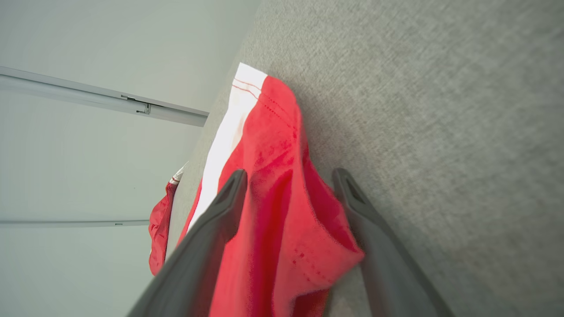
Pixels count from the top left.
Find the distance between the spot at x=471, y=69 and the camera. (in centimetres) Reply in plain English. The range from the camera to the spot at x=471, y=69 is 6.8 cm.
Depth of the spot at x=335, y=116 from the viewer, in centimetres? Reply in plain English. The camera sees the spot at x=335, y=116 at a depth of 11.1 cm.
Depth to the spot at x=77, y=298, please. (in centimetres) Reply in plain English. Relative to the camera, the spot at x=77, y=298 sits at a depth of 91.3 cm.
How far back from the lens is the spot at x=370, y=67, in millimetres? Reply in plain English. In this image, the depth of the spot at x=370, y=67 is roughly 98 mm.
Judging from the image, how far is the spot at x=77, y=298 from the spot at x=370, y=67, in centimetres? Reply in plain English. The spot at x=77, y=298 and the spot at x=370, y=67 sit about 141.7 cm from each other.
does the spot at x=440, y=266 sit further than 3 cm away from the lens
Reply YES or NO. YES
